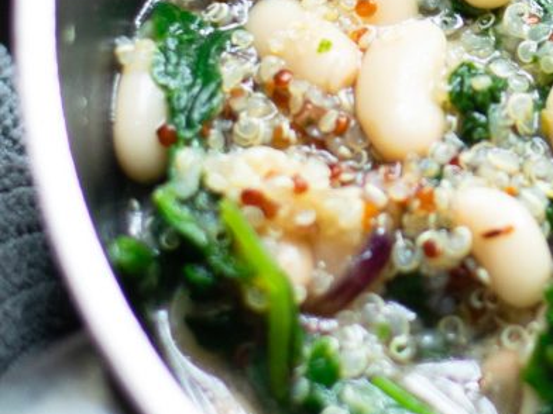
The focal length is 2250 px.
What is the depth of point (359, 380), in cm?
22.2
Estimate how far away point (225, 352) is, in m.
0.224
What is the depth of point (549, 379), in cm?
21.9
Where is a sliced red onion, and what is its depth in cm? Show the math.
Position in the image: (354, 276)
Edges: (316, 314), (390, 237)
Size in pixels = sqrt((390 - 316)**2 + (314 - 237)**2) = 107 px
True size ~ 1.1 cm
Depth = focal length * true size / size in pixels = 2250 * 1.1 / 107 = 23.1 cm
